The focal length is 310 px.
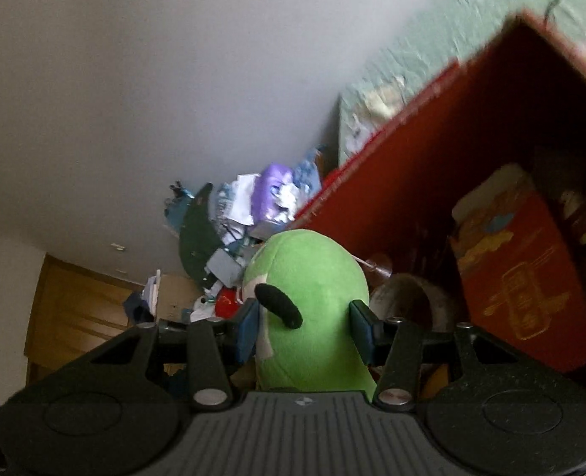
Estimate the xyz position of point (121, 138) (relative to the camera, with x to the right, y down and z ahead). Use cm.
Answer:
(-47.2, -27.3, 74.7)

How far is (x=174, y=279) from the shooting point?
1.17 meters

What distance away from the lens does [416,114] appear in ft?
0.53

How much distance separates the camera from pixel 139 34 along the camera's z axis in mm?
466

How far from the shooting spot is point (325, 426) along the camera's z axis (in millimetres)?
50

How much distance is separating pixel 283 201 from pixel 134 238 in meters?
0.98

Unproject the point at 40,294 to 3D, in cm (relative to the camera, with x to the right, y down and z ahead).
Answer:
(-197.5, 44.3, 185.5)

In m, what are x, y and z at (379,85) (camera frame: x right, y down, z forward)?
(0.143, -0.255, 0.470)

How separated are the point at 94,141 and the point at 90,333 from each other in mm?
1810

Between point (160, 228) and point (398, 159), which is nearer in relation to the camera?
point (398, 159)

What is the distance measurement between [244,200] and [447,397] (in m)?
0.69

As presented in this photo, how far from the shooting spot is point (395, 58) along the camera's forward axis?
441 mm

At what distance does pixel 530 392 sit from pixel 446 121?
158 mm

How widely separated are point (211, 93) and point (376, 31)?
1.185ft

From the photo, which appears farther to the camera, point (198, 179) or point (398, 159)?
point (198, 179)

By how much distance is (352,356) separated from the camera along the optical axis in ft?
0.41

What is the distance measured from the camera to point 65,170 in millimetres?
886

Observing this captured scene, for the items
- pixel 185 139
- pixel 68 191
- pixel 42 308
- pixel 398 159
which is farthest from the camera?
pixel 42 308

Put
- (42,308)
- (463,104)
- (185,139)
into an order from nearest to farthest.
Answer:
(463,104), (185,139), (42,308)

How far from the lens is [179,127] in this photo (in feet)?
2.32

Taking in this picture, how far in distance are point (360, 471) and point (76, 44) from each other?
2.553 feet

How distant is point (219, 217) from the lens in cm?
73.6

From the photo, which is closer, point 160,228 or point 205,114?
point 205,114
